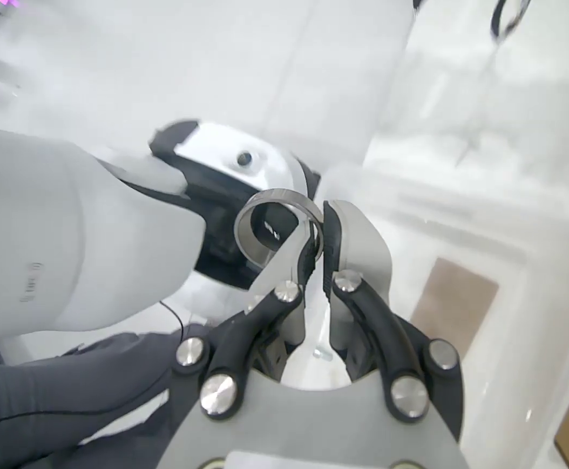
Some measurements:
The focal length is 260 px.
> Depth of point (236, 11) from the viewer in mm? A rough figure will do.
Approx. 1362 mm
> depth of the tray @ (497, 209)
(Unit: mm) A rough figure will do.
Approx. 224 mm
> What distance separates point (366, 380) from the camera in mm? A rough figure will do.
Approx. 63 mm
> Which is the more faraway one, point (524, 111) or point (211, 346)?
Point (524, 111)
> Please compute the straight-line distance between point (195, 94) and the tray @ (497, 209). (Unit: mm) A rough figure will do.
Approx. 1587 mm
> From the camera, how far is point (195, 94) in mm? A rough figure will do.
Approx. 1433 mm
> Estimate the distance between the camera and point (466, 182). (Unit: mm) A rough figure will do.
Approx. 237 mm
